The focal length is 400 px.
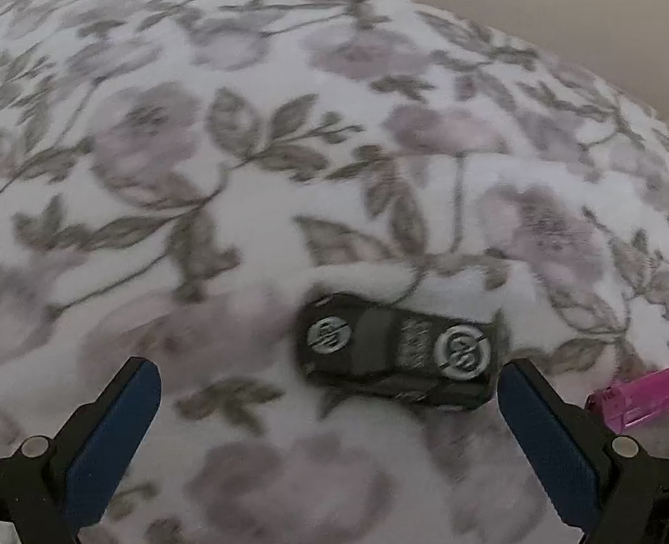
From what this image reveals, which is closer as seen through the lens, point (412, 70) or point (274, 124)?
point (274, 124)

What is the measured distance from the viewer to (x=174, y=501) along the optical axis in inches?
4.52

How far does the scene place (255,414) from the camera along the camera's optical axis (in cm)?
13.2

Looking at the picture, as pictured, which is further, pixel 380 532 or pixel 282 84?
pixel 282 84

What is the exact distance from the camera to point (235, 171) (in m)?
0.17

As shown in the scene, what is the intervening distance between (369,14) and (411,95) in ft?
0.29

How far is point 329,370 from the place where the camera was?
4.93 inches

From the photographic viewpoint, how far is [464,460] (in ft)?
0.43

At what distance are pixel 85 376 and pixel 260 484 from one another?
0.07 meters

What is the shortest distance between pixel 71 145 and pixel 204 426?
6.16 inches

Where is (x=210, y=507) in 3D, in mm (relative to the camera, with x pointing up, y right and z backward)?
(-81, -41, -116)

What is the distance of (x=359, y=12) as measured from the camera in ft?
0.78

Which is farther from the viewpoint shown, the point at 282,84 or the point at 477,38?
the point at 477,38

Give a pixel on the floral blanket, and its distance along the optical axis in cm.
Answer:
[133, 190], 16.3 cm

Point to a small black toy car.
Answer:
(397, 353)

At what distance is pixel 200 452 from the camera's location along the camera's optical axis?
124mm

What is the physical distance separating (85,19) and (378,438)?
336 millimetres

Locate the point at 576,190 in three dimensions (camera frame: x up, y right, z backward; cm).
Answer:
(4.3, 13.4, -19.0)

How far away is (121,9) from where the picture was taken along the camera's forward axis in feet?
0.74
